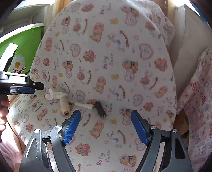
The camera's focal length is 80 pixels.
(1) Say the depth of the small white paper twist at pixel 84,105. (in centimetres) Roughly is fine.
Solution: It's roughly 22 centimetres from the lens.
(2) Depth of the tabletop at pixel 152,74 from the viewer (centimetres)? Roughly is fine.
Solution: That's 17 centimetres.
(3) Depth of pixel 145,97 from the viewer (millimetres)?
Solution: 211 millimetres from the camera.
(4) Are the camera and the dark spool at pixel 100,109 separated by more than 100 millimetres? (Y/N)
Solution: Y
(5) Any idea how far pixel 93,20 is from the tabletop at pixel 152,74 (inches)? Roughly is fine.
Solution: Looks like 7 inches.
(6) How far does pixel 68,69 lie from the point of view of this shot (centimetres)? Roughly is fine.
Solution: I'd estimate 21 centimetres.
